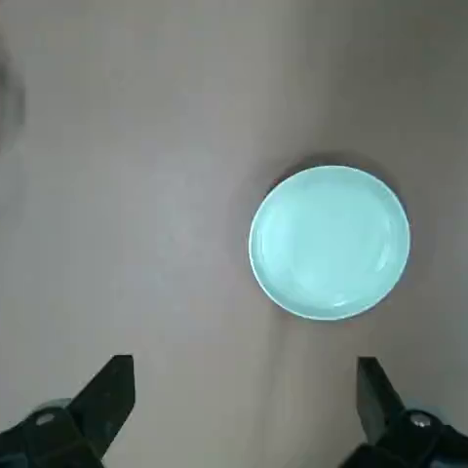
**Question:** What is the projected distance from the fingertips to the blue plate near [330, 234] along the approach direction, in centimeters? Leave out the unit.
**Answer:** 33.6

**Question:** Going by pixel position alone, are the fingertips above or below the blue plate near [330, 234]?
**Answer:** below

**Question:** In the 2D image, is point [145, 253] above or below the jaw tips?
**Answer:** above

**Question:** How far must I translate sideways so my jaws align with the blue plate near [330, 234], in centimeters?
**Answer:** 8.2 to the right

